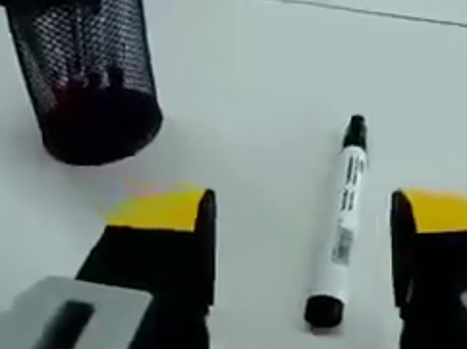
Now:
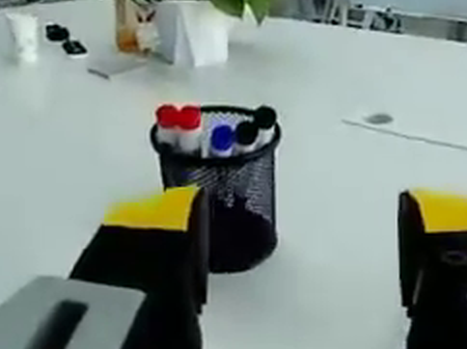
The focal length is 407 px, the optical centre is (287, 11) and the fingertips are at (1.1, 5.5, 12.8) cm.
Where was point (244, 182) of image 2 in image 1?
[108, 39]
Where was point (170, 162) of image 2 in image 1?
[16, 15]
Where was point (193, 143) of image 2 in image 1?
out of view
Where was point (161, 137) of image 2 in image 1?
out of view
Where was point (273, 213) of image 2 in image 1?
[151, 81]
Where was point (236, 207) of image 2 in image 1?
[112, 86]
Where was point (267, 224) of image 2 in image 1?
[149, 100]
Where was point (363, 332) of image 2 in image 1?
[277, 219]
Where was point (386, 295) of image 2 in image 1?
[302, 172]
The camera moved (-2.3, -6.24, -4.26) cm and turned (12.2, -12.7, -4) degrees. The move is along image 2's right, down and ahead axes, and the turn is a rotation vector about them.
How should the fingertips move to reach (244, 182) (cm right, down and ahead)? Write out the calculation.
Same point in image 1: (108, 39)
Lens distortion: too large to triangulate
Estimated depth: about 23.5 cm
Right of the camera: about -2.7 cm
Down from the camera: about 10.6 cm
From the fingertips = (right, down, depth) - fingertips = (-2.7, 10.6, 23.5) - (1.1, 5.5, 12.8) = (-3.8, 5.1, 10.7) cm
Between the fingers? no
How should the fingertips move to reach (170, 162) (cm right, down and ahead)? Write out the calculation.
Same point in image 1: (16, 15)
Lens distortion: too large to triangulate
Estimated depth: about 23.2 cm
Right of the camera: about -7.2 cm
Down from the camera: about 9.4 cm
From the fingertips = (right, down, depth) - fingertips = (-7.2, 9.4, 23.2) - (1.1, 5.5, 12.8) = (-8.3, 3.9, 10.4) cm
Between the fingers? no
